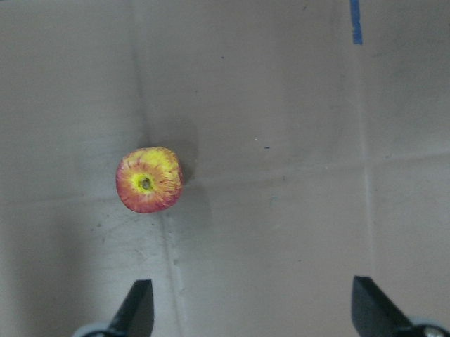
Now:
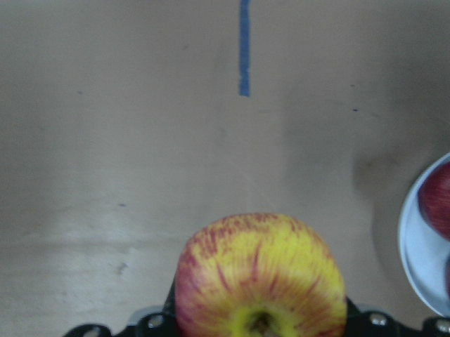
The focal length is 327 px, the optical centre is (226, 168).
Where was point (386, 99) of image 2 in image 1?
out of view
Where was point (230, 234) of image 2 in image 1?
moved
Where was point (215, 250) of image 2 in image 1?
moved
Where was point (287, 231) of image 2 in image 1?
moved
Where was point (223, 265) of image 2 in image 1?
moved
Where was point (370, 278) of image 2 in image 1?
out of view
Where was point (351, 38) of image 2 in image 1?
out of view
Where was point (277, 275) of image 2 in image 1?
moved
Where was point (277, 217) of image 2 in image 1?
moved
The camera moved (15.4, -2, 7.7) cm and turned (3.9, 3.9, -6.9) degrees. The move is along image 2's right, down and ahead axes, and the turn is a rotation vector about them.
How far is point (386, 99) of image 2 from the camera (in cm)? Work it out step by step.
In image 1: out of view, so can't triangulate
Depth ~ 31.6 cm
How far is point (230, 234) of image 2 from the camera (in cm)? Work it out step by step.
In image 1: it moved, so can't triangulate
Depth ~ 12.2 cm
